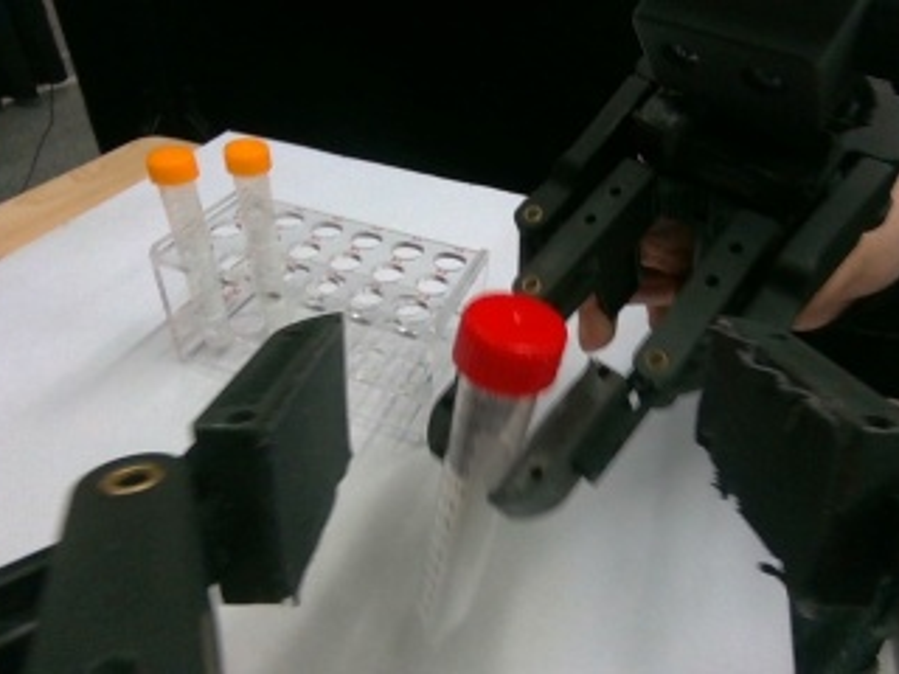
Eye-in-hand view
> Reading the objects left to right like words in a sentence, does the red cap located at (512,332) come after or before the orange cap located at (248,150)?
After
> In a horizontally flipped copy of this image, which side of the orange cap located at (248,150) would the red cap located at (512,332) be on, left or right?
Left
> If a grayscale depth render shows close things white and distant things black, which would be whiter, the red cap located at (512,332) or the orange cap located at (248,150)?
The red cap
> If the camera faces along -z, as in OpenGL, which would have the smaller z coordinate, the orange cap located at (248,150) or the red cap located at (512,332)?
The orange cap
